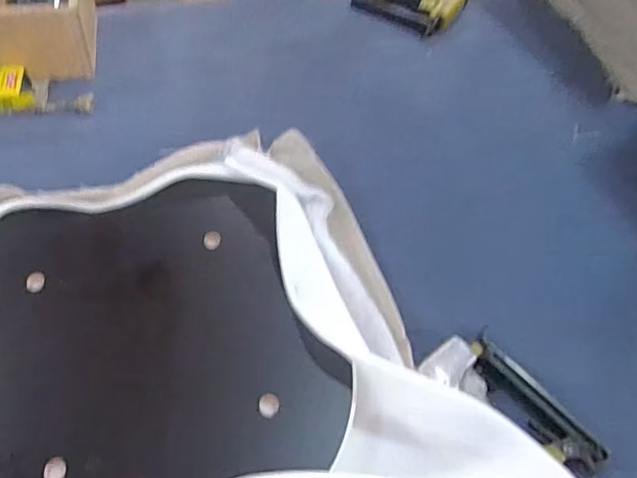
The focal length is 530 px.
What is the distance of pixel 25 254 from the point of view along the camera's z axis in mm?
601

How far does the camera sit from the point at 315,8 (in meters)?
1.081

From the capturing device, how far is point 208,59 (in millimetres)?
954

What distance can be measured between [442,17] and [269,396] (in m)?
0.828

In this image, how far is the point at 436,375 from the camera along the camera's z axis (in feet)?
2.038

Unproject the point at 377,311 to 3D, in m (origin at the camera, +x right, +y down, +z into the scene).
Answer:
(0.069, 0.089, 0.662)

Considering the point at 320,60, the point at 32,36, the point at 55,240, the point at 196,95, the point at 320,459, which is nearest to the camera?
the point at 320,459

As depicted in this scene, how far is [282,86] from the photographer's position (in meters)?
0.954

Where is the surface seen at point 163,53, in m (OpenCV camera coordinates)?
(-0.286, -0.343, 0.934)

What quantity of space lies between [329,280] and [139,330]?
0.776 feet

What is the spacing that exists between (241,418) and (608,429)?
0.480 meters

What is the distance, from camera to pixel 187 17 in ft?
3.264

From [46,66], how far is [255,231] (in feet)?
1.645

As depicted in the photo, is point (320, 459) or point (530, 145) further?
point (530, 145)

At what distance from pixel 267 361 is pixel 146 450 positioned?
15.6cm

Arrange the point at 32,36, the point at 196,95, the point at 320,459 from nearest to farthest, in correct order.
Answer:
the point at 320,459
the point at 32,36
the point at 196,95

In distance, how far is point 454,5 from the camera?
1097 millimetres

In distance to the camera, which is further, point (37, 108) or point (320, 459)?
point (37, 108)

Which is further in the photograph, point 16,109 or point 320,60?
point 320,60

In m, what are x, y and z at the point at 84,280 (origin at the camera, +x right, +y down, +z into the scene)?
(-0.284, 0.050, 0.607)

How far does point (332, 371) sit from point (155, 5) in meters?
0.817

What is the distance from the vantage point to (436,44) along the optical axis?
3.403ft

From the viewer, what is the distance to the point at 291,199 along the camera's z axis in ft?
2.290
